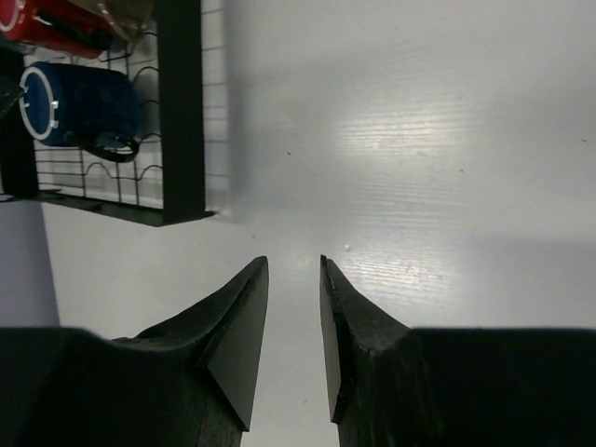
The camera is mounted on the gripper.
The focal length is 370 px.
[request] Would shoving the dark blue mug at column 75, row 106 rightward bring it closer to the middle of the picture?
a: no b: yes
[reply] b: yes
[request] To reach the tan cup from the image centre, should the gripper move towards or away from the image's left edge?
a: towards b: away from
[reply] a: towards
